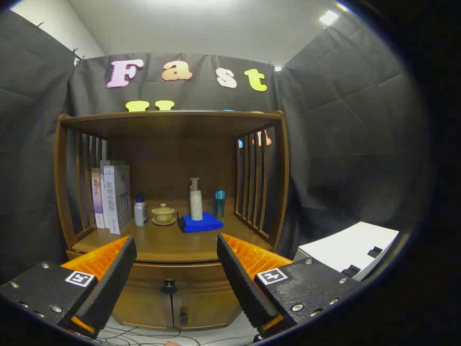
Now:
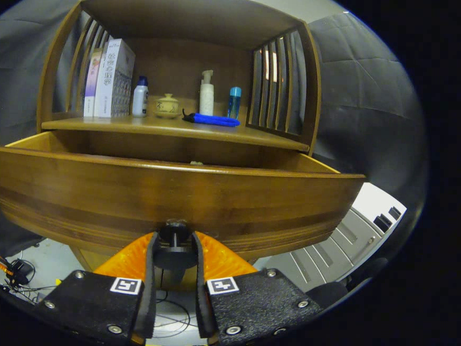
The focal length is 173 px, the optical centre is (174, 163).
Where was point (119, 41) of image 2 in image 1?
[112, 168]
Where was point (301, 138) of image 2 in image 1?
[269, 238]
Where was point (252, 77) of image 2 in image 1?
[236, 165]
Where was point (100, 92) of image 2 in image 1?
[107, 214]
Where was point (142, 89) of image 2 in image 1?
[140, 205]
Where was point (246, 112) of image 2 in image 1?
[233, 202]
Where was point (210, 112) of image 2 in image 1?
[199, 215]
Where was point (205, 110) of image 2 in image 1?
[196, 214]
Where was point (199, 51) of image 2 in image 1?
[185, 150]
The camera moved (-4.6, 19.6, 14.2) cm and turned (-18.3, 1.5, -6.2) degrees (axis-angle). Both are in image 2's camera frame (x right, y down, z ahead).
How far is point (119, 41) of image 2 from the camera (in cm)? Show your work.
In image 1: (112, 168)
Lens distortion: too large to triangulate
Depth ≈ 31.1 cm
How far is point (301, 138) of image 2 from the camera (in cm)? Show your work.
In image 1: (269, 238)
Lens distortion: too large to triangulate
Depth ≈ 29.3 cm
